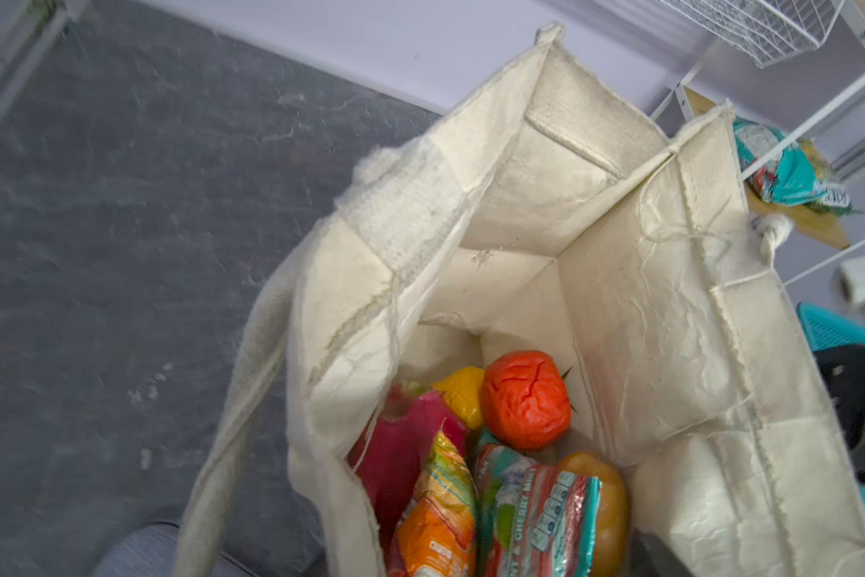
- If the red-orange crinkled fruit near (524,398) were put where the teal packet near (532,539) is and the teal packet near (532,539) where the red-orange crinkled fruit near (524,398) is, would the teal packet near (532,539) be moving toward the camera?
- No
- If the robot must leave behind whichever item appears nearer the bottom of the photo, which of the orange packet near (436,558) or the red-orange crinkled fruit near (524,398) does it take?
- The red-orange crinkled fruit
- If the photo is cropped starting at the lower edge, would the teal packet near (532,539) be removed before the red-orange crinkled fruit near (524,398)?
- Yes
